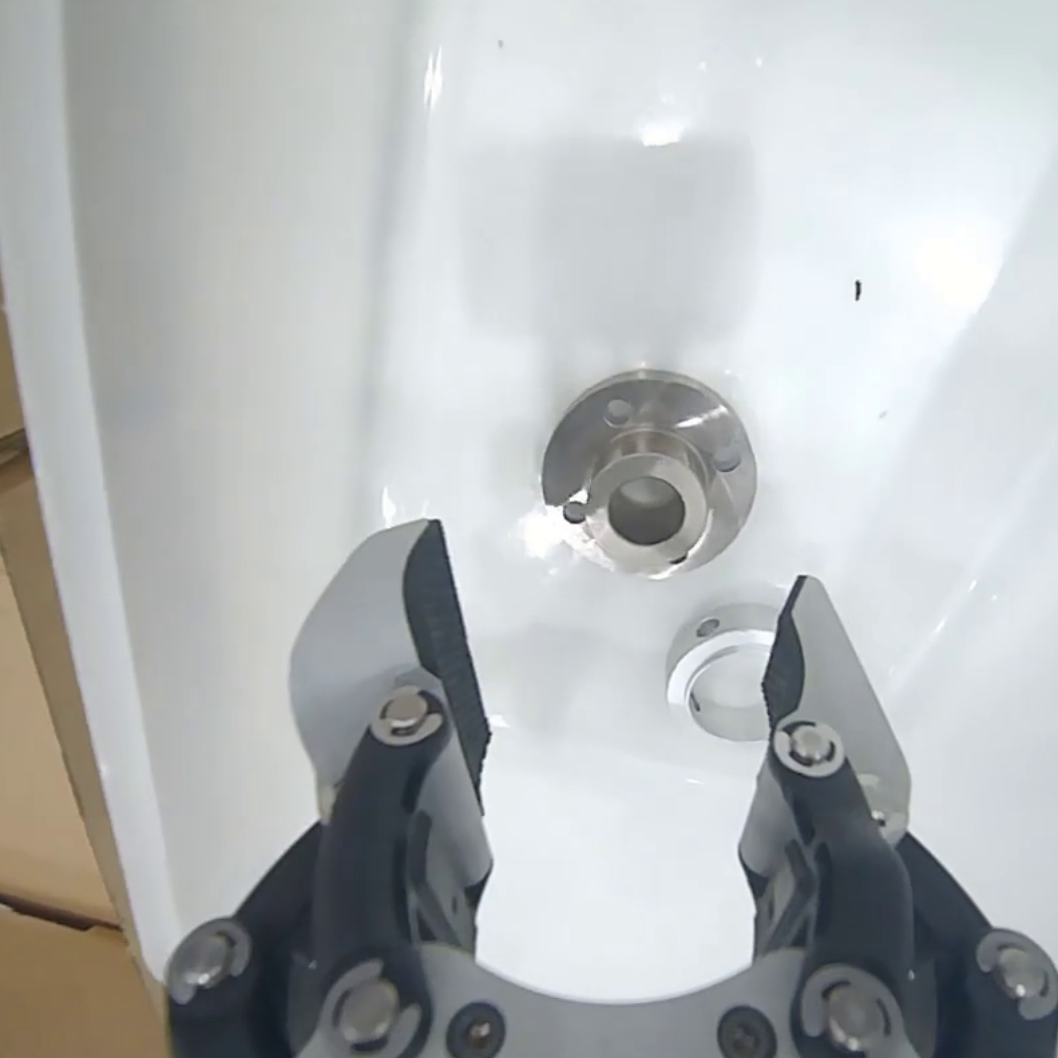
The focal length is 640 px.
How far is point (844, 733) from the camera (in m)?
0.097
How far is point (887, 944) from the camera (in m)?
0.066
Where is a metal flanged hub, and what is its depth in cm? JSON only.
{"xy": [649, 460], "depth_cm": 14.7}
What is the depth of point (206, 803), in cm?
23.2
